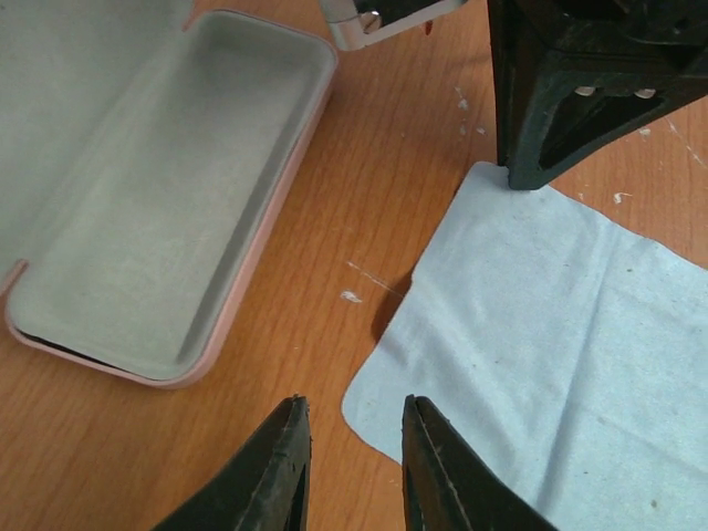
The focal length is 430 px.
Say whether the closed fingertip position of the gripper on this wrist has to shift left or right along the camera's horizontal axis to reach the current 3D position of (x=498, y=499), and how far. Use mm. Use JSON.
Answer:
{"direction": "right", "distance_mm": 18}

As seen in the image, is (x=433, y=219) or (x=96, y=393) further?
(x=433, y=219)

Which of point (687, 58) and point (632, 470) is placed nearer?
point (687, 58)

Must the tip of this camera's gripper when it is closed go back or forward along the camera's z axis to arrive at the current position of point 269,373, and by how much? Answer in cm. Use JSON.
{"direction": "forward", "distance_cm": 5.9}

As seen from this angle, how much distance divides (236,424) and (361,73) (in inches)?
6.67

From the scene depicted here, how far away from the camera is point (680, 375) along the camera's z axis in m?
0.17

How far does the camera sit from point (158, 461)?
0.458 feet

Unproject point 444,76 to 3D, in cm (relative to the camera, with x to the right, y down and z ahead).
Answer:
(4.8, -9.7, 21.9)

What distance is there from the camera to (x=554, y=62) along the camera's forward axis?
12.1 cm

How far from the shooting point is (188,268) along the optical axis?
163mm

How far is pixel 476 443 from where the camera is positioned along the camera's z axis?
0.497 ft

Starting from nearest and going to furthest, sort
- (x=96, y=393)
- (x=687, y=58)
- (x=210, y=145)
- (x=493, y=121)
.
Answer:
(x=687, y=58) → (x=96, y=393) → (x=210, y=145) → (x=493, y=121)

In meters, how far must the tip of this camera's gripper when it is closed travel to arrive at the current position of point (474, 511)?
0.04

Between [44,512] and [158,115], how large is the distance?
152 mm

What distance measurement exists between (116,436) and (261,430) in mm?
93

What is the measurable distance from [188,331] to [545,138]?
158mm

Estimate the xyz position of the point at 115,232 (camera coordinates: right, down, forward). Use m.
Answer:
(-0.090, -0.013, 0.166)

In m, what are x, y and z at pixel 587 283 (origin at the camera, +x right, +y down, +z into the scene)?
(0.100, 0.007, 0.181)

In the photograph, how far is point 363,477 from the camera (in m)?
0.14

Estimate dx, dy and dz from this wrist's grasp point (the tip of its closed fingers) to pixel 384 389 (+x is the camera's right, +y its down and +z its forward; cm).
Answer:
(1.1, 0.9, 6.0)

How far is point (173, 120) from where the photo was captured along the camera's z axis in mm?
188

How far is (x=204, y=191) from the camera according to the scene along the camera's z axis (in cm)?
17.6

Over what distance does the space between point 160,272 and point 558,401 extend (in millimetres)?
156

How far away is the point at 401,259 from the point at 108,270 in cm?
11.2

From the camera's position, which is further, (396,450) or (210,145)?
(210,145)

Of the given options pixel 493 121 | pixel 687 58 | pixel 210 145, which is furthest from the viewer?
pixel 493 121

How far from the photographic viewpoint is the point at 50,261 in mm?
152
